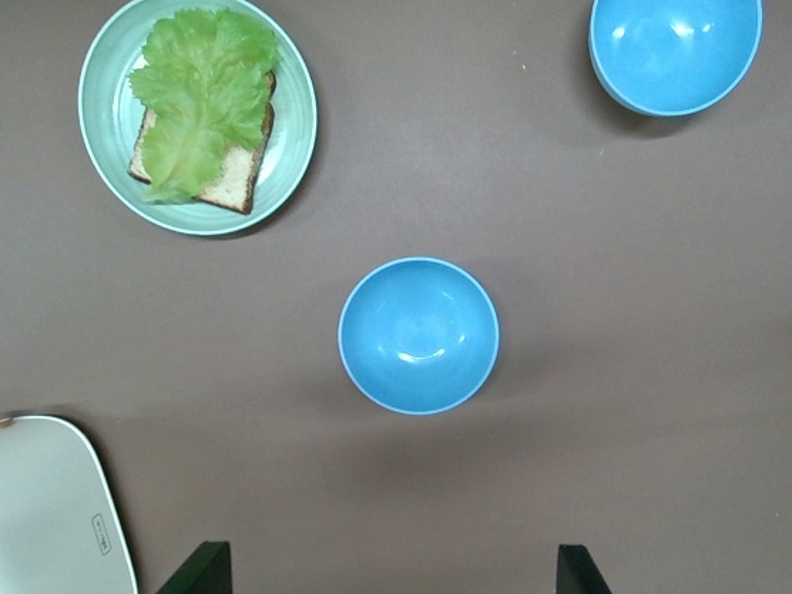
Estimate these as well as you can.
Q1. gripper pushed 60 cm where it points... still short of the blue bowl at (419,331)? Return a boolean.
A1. False

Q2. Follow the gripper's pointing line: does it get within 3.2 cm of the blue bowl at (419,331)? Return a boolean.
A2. False

